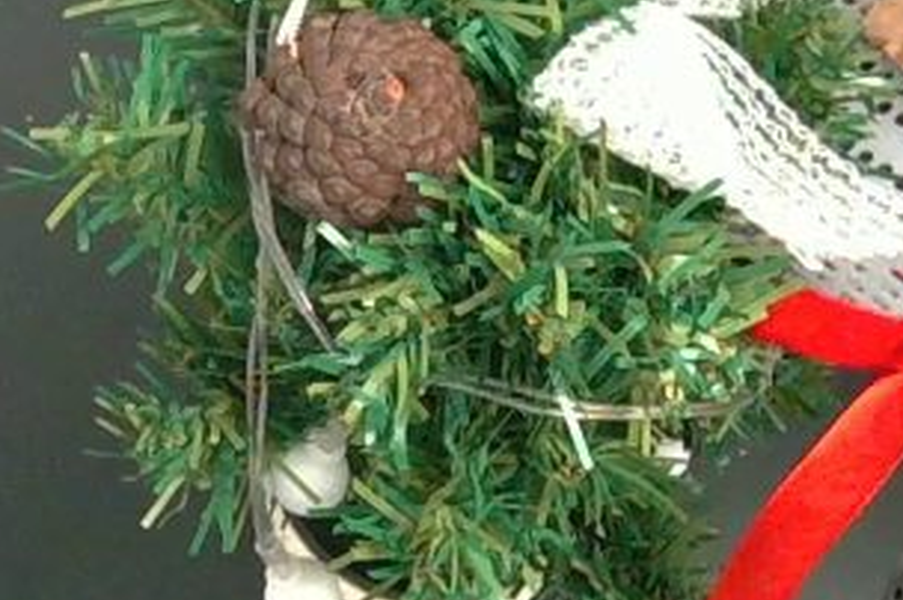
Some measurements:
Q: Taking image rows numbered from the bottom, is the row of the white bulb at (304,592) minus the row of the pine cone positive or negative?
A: negative
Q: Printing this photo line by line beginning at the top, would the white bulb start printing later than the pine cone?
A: yes
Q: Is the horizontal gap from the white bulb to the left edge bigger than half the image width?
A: no
